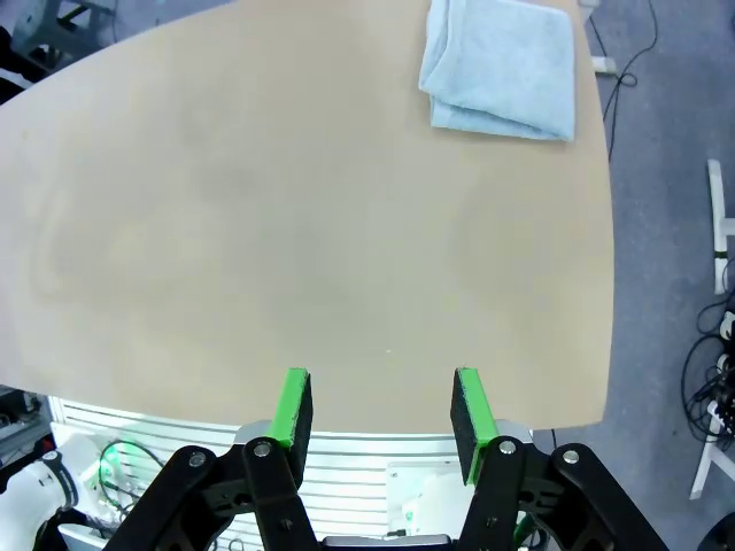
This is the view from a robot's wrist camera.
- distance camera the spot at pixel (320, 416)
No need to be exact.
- Approx. 0.51 m.
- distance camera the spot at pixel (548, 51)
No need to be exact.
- Approx. 0.40 m.
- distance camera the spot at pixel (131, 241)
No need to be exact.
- Approx. 0.53 m.
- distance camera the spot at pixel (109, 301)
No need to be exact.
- Approx. 0.55 m.
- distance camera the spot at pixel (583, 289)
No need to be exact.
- Approx. 0.44 m.
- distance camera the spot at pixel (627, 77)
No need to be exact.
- Approx. 1.16 m.
